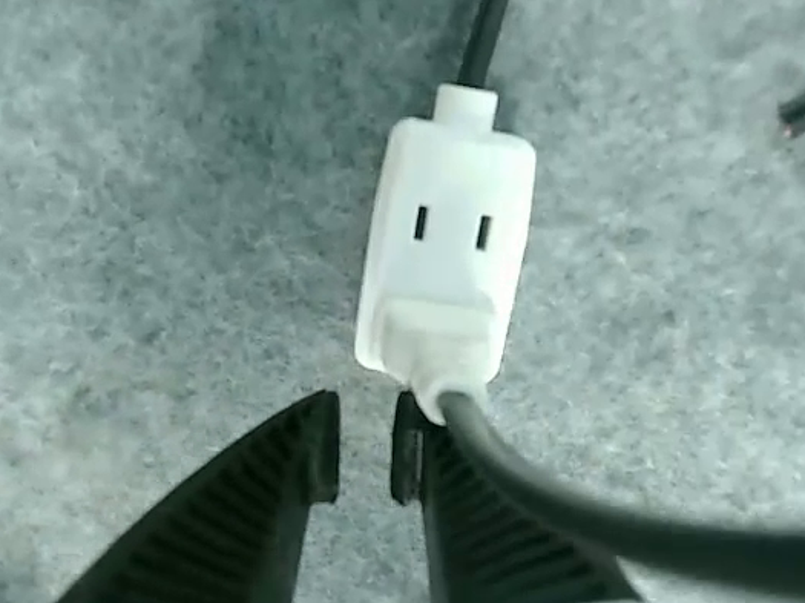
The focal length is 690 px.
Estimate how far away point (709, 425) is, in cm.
15.5
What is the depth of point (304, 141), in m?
0.143
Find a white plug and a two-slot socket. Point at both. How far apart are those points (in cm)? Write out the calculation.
White plug: pixel (437, 347), depth: about 11.5 cm
Two-slot socket: pixel (445, 233), depth: about 12.8 cm
Gap in the image plane: about 2.0 cm
Depth gap = 12.8 - 11.5 = 1.3 cm
Straight-line distance = sqrt(gap in the image plane^2 + depth gap^2) = sqrt(2.0^2 + 1.3^2) = 2.4 cm
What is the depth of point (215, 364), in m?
0.154
